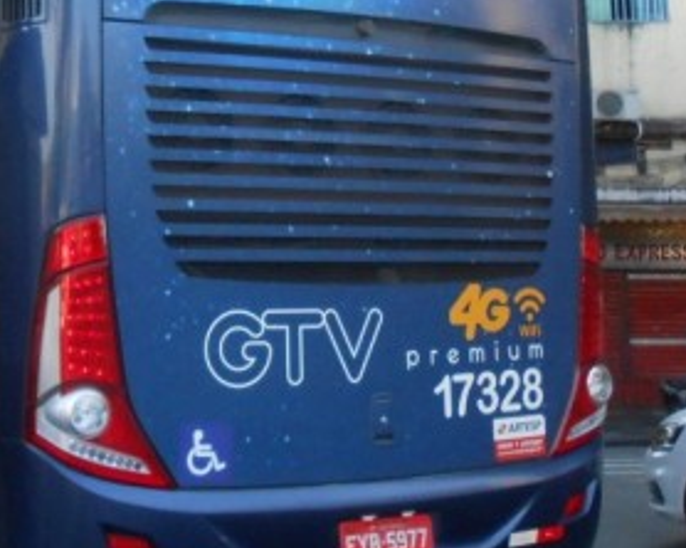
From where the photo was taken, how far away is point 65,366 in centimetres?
442

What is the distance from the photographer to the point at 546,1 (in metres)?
5.69

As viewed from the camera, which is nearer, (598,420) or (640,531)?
(598,420)

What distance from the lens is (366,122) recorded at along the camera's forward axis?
5.04 metres

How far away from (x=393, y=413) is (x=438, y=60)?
4.54 ft

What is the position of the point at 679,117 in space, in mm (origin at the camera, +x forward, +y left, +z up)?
(21398, -5240, 2479)

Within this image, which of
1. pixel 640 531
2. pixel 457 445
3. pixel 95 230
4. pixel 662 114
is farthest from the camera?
pixel 662 114

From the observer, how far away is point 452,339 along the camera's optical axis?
5277 mm

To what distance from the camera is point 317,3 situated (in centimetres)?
493

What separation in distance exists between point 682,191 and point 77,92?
16768 millimetres

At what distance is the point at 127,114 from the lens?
449 cm

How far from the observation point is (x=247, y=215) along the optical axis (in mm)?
4742

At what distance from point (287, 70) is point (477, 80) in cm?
93

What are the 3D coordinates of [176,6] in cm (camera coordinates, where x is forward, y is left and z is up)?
(462, 59, 94)

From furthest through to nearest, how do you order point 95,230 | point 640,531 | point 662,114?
point 662,114 > point 640,531 > point 95,230

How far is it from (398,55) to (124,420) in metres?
1.77

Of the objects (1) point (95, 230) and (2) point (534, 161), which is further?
(2) point (534, 161)

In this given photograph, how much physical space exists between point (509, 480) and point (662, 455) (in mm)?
4617

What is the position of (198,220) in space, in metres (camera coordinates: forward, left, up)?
(4.63, 0.50, 0.18)

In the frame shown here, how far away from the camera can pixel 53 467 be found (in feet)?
14.5

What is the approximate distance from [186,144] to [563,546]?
2.32 metres

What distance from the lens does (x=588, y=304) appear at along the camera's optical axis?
5822 mm

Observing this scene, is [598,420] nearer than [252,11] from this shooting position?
No
